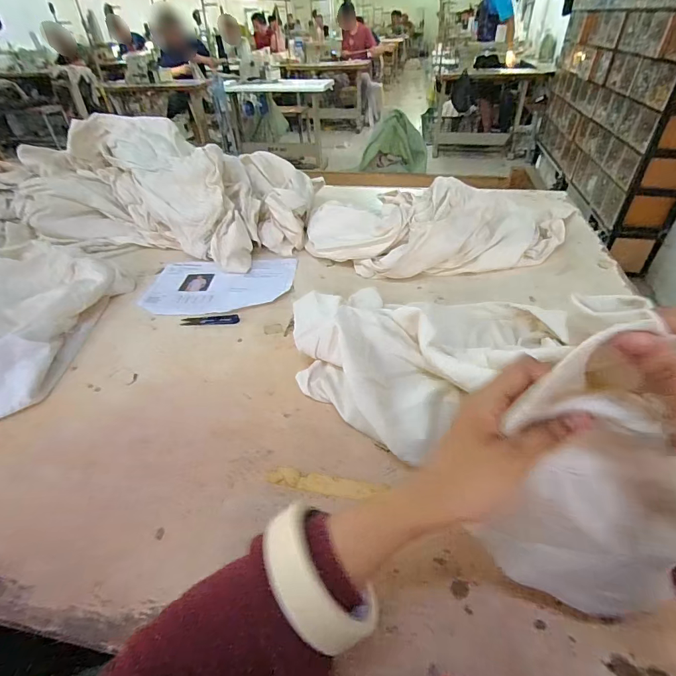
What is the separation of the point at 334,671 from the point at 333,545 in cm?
14.6

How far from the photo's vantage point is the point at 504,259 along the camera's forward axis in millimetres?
777

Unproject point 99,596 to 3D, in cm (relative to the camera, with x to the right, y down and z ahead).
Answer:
(-23.0, 24.9, 38.0)

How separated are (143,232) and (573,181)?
2.553 m

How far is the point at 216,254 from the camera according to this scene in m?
0.807

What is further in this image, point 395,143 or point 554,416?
point 395,143

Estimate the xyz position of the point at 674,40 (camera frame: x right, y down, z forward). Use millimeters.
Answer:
(1405, -1241, 1564)

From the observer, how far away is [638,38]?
1.803m

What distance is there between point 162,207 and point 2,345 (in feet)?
1.322

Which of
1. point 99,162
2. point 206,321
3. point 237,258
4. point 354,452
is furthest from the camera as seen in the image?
point 99,162

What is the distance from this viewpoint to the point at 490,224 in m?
0.812

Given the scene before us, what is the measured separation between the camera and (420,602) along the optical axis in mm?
357

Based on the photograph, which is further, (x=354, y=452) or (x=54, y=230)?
(x=54, y=230)

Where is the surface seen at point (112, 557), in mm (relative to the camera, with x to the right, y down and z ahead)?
(-230, 224, 400)

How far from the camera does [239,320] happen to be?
69.7cm

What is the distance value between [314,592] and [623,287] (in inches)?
31.40

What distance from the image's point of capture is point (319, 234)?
82.6cm

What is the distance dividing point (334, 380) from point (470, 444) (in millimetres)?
303

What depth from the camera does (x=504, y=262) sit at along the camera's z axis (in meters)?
0.779

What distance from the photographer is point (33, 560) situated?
40.4 centimetres

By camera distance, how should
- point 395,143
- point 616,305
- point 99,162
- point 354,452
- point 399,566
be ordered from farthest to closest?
point 395,143 → point 99,162 → point 354,452 → point 399,566 → point 616,305

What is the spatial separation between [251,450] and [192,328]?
29.2 cm

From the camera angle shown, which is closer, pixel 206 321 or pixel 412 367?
pixel 412 367
